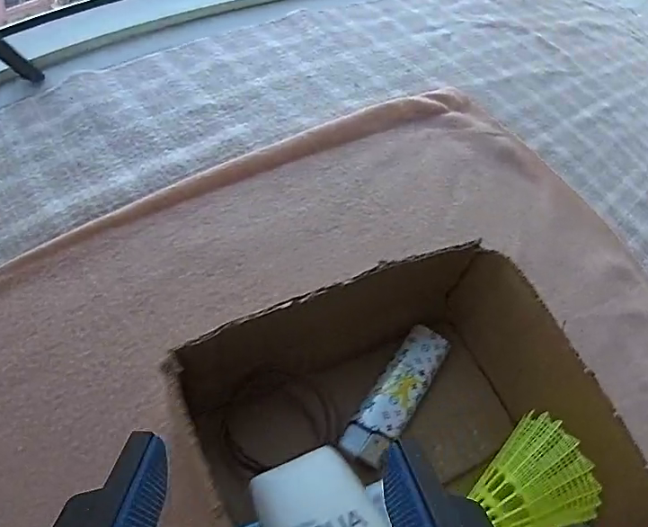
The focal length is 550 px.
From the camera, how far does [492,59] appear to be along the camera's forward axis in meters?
0.498

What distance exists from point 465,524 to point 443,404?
0.572 feet

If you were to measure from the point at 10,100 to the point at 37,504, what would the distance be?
273mm

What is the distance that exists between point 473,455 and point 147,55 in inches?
13.74

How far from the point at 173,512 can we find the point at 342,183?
8.38 inches

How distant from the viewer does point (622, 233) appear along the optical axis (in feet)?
1.286

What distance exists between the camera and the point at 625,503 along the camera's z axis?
0.196 m

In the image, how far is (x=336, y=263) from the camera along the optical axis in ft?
0.977

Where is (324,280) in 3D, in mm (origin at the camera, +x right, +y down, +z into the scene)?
(1, 9, 289)

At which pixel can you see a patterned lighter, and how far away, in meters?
[399, 389], 0.242 meters

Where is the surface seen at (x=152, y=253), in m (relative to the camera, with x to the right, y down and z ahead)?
(-0.088, -0.006, 0.276)

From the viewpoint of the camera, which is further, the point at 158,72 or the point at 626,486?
the point at 158,72

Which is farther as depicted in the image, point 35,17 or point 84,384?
point 35,17

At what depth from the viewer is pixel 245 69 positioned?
394 mm

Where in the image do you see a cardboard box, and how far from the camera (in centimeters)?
(327,299), 21.4 centimeters

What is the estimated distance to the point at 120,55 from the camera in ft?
1.241

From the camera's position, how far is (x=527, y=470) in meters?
0.212

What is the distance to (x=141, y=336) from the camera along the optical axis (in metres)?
0.247

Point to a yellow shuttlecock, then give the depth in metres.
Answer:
[543,479], 0.208 metres

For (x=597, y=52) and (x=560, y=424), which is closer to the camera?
(x=560, y=424)
